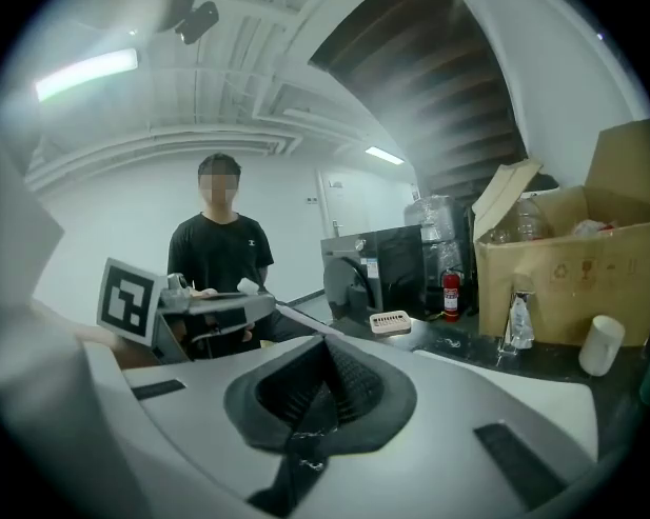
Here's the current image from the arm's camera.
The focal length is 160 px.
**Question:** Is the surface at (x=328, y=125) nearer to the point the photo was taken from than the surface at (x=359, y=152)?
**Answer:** Yes

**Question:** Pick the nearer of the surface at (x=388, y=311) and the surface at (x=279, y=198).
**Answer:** surface at (x=388, y=311)

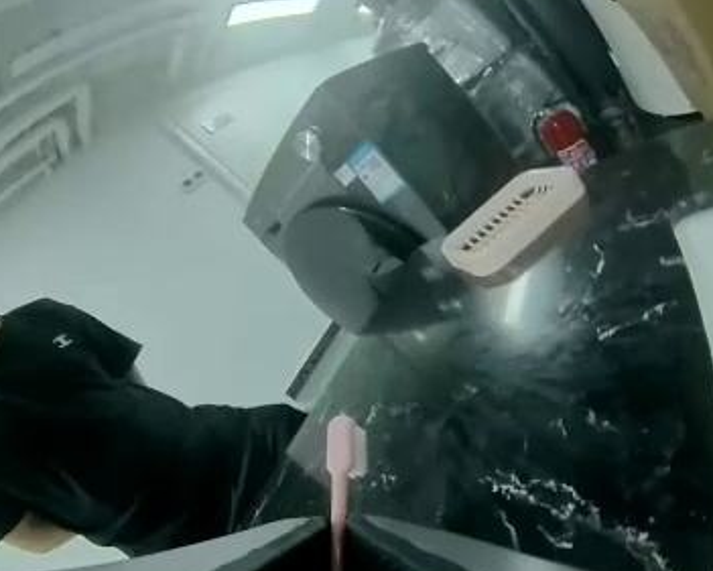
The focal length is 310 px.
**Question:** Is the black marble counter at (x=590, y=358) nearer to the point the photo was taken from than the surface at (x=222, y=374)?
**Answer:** Yes

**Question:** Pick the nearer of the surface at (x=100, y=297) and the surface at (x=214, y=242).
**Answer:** surface at (x=100, y=297)

